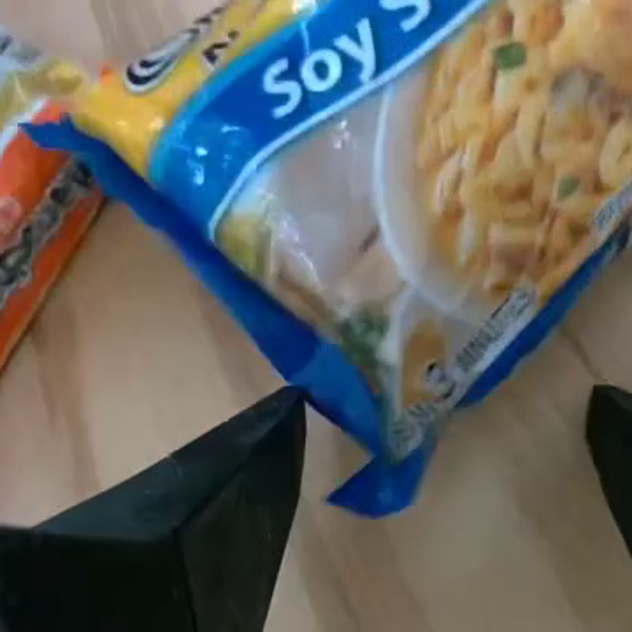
Does the packet at pixel column 399, row 160 lie on the left-hand or right-hand side of the gripper?
Left.
Quick one: in the hand's frame, is the packet at pixel column 399, row 160 up or down from the tool line, and how far (centimeters)?
Up 4.9 centimetres.
